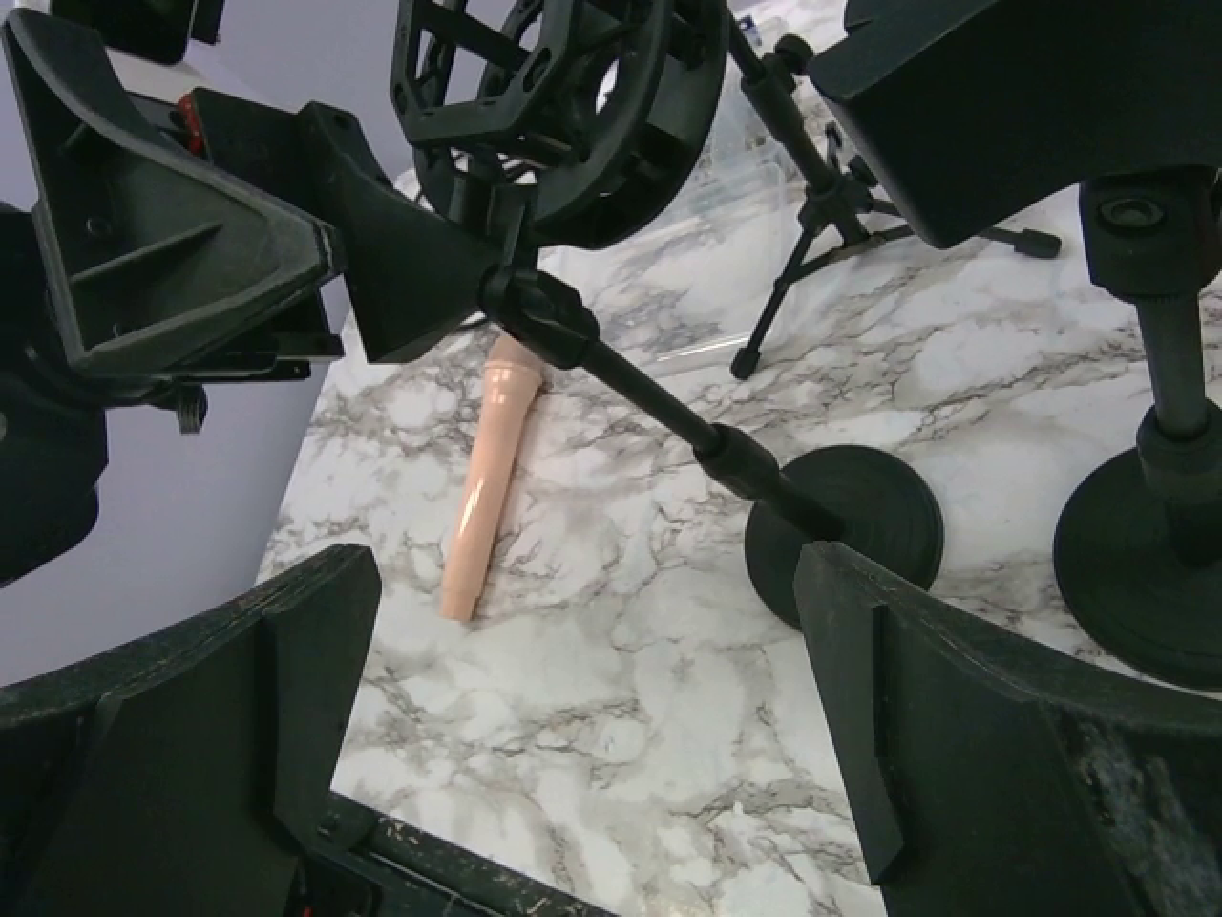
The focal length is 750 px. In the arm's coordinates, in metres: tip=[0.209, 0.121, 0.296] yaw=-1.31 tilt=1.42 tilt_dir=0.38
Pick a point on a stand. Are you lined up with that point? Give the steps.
Stand: at (837, 191)
Spot straight below the gripper: (966, 738)
Error right in the picture ≈ 0.012 m (measured parallel to the ground, though from here the point appears left of the landing spot)
Error up in the picture ≈ 0.290 m
Picture right, in the arm's axes = (cos(yaw), sin(yaw)) = (cos(-1.31), sin(-1.31)) = (0.258, -0.966)
Picture up, in the arm's axes = (-sin(yaw), cos(yaw)) = (0.966, 0.258)
Move = error right · picture right + error up · picture up = 0.012 · (0.258, -0.966) + 0.290 · (0.966, 0.258) = (0.283, 0.063) m
New position = tip + move = (0.209, 0.121) + (0.283, 0.063) = (0.492, 0.184) m
Length of the move = √(0.283² + 0.063²) = 0.290 m
Lined up (within 0.02 m)? 0.290 ≥ 0.02, so no
